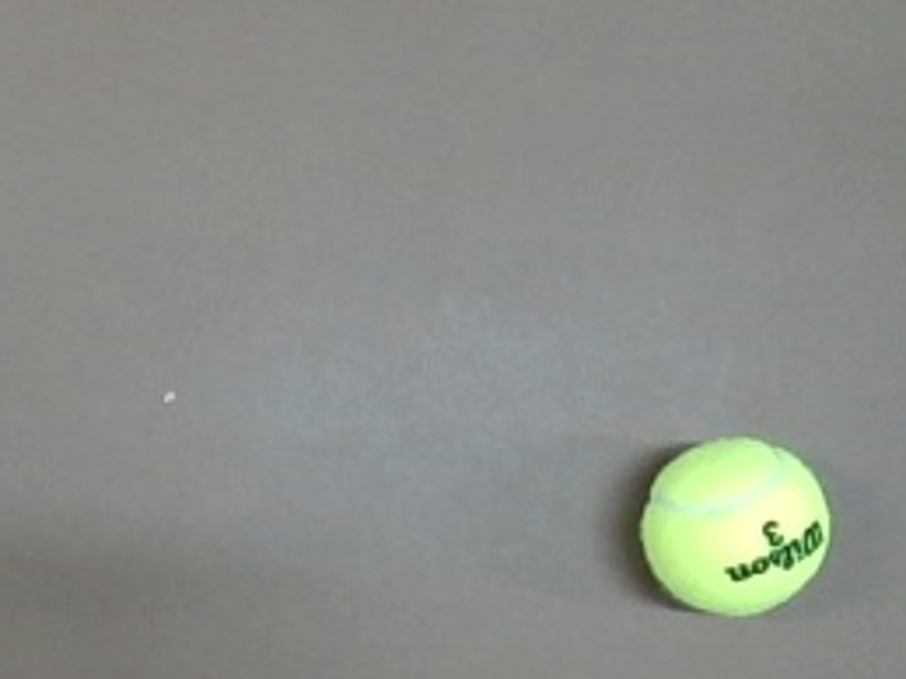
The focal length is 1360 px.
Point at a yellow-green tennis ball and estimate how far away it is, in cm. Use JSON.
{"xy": [736, 526], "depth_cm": 49.8}
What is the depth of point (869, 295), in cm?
55.3
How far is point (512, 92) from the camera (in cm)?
54.8
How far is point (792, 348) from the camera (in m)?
0.552
